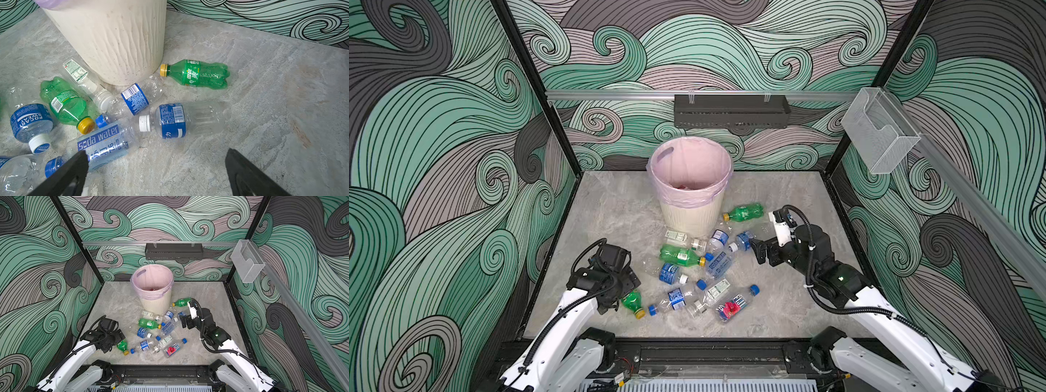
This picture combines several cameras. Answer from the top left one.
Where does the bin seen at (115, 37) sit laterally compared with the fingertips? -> 6.7 cm left
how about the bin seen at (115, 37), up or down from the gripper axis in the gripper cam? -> Up
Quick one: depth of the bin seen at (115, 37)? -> 24.0 cm
